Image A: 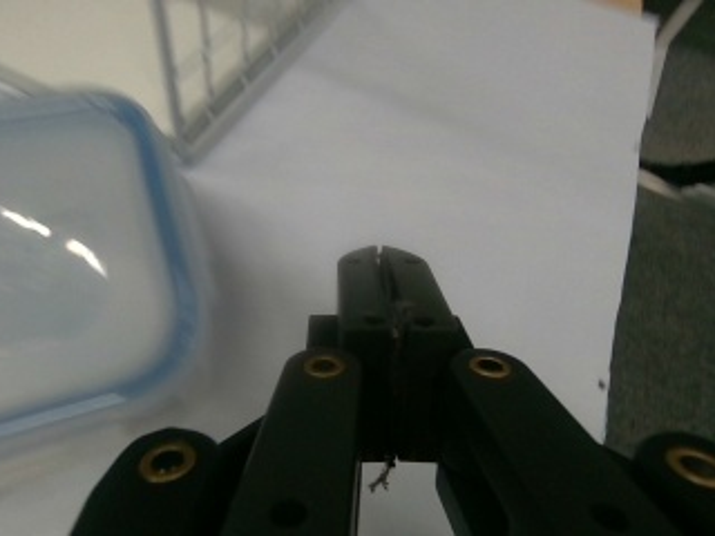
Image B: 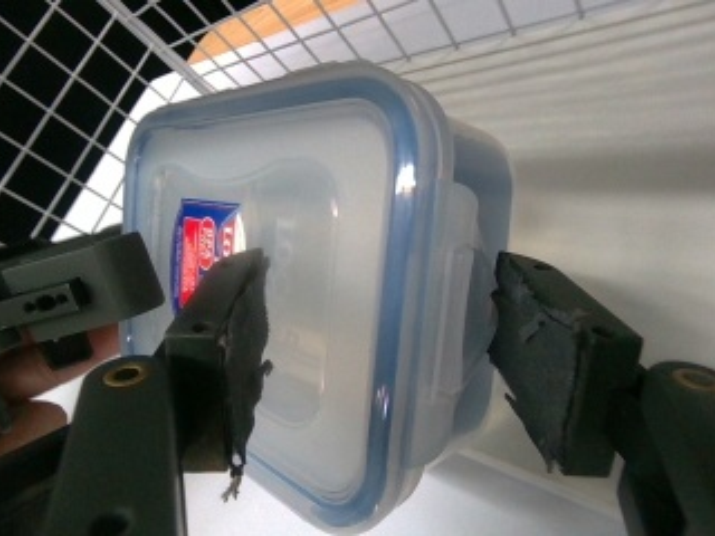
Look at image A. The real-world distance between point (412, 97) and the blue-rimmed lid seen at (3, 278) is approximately 0.181 m.
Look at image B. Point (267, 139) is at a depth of 0.096 m.
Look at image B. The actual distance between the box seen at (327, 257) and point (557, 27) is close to 0.155 m.
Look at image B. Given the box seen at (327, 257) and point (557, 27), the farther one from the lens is point (557, 27).
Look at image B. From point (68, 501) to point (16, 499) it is 0.020 m.
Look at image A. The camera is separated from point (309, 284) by 0.167 m.
